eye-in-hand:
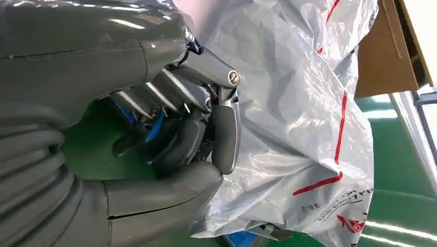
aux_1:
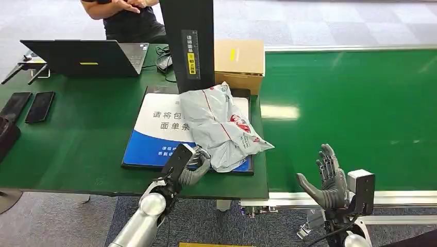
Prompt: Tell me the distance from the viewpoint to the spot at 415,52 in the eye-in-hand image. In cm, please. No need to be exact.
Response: 32 cm

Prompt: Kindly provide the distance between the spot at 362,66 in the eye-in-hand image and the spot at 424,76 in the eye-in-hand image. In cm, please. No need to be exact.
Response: 8 cm

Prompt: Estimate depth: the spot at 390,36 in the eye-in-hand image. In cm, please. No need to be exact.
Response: 32 cm

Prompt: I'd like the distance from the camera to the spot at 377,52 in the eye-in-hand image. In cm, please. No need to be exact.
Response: 34 cm

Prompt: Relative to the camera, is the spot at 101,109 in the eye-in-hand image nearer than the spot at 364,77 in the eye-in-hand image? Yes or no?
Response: yes

